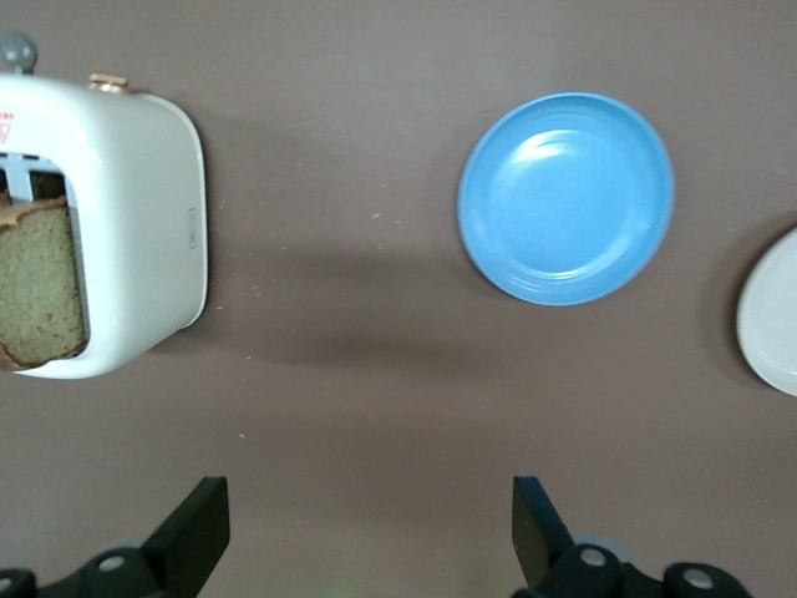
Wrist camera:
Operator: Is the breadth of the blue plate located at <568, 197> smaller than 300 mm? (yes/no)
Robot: Yes
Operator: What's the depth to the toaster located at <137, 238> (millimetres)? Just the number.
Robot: 369
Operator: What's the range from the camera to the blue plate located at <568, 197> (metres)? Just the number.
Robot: 0.467
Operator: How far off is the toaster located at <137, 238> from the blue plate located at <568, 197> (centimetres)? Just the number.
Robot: 38.1
